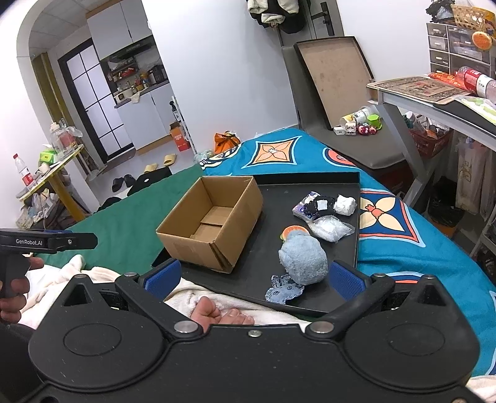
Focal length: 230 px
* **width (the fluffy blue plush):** 7 cm
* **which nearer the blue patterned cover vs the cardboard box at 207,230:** The blue patterned cover
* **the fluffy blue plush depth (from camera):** 34 cm
